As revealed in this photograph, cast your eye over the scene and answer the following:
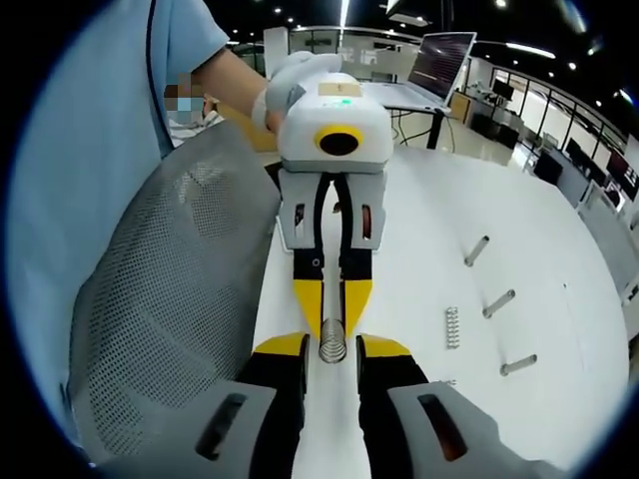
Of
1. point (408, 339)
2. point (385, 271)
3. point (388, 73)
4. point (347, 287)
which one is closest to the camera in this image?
point (347, 287)

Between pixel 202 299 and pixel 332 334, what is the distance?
0.473ft

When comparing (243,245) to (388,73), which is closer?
(243,245)

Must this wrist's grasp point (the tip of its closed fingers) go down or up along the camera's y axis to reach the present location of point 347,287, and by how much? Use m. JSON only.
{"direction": "up", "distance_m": 0.031}

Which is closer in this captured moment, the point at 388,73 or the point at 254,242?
the point at 254,242

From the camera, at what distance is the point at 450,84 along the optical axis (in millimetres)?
325

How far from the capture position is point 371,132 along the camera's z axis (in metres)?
0.103

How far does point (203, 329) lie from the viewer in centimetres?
18.1

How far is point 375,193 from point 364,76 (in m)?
5.808

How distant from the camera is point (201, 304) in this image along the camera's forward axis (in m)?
0.189

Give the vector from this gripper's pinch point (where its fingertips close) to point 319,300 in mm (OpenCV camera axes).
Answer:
(-10, -22, 20)

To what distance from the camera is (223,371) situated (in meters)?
0.181

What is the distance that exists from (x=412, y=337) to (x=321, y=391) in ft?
0.376

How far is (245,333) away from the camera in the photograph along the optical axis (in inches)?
9.15

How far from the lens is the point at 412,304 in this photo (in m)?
0.235

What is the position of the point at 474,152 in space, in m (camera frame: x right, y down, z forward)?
(2.244, -1.415, 2.442)

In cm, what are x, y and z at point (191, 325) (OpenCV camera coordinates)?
(-13.7, 8.1, 16.9)

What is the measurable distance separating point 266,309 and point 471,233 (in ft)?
1.153

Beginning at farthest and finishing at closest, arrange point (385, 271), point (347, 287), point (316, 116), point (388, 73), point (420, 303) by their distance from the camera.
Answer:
point (388, 73) > point (385, 271) > point (420, 303) > point (347, 287) > point (316, 116)

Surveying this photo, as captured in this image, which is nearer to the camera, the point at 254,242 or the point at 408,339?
the point at 408,339

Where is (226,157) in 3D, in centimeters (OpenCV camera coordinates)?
(-14.6, -12.5, 26.0)

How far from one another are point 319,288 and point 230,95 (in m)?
0.233

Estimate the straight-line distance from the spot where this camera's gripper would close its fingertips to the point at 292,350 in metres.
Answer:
0.043

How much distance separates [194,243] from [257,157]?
192 millimetres

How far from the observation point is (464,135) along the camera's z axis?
9.630 feet

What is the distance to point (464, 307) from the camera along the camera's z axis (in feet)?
0.744

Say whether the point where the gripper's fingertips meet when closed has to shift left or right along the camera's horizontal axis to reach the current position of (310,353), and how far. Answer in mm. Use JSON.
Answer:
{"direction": "left", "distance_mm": 23}
